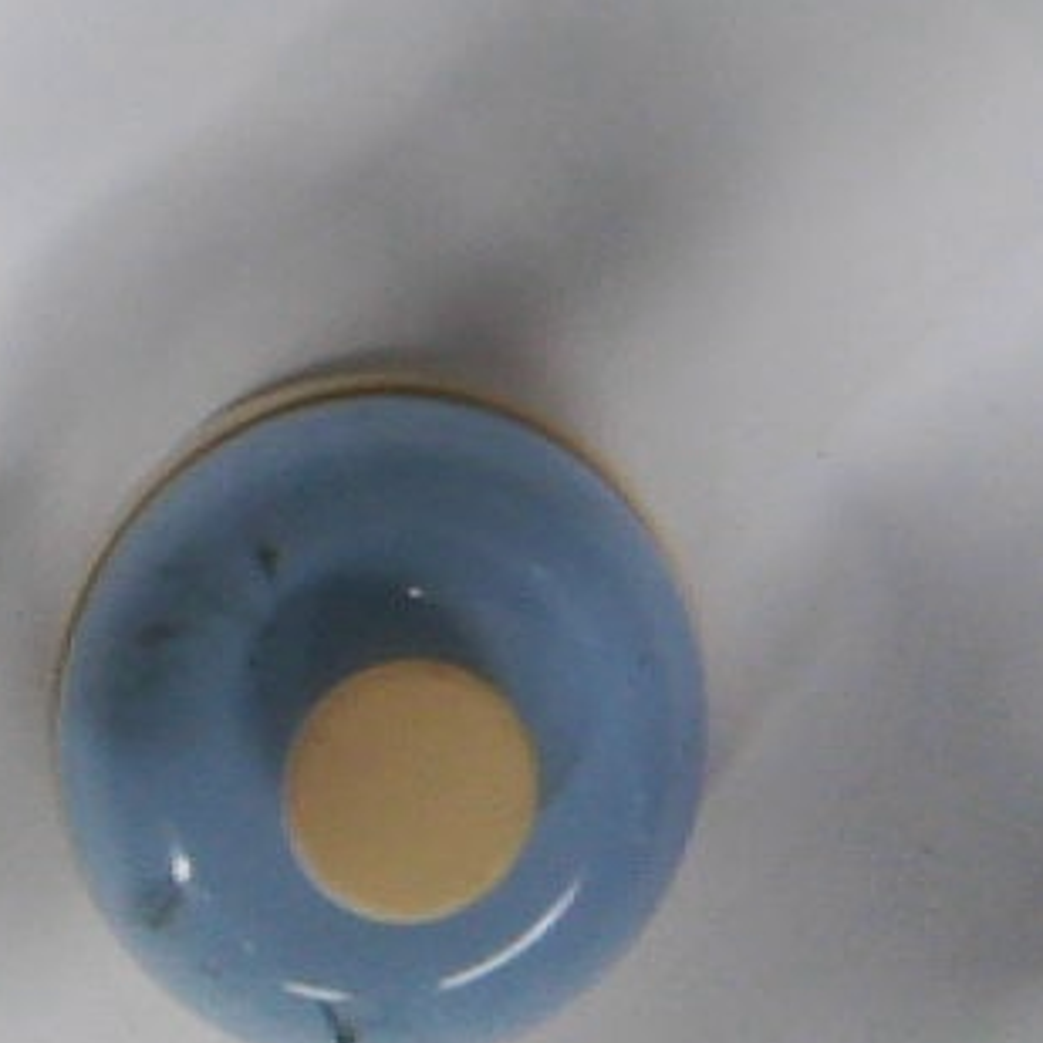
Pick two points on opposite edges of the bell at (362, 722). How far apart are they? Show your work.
Real span ≈ 5.4 cm
Edge pixels: (62, 722), (700, 722)
Span in pixels = 700 − 62 = 638 px
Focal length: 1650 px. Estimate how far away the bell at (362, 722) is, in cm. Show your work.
Distance = focal length × real span ÷ span in pixels = 1650 × 5.4 ÷ 638 = 14.0 cm
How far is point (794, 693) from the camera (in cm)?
17.4
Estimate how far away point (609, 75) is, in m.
0.173
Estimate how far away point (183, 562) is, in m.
0.141
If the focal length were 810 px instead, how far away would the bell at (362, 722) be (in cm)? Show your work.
Distance = focal length × real span ÷ span in pixels = 810 × 5.4 ÷ 638 = 6.9 cm
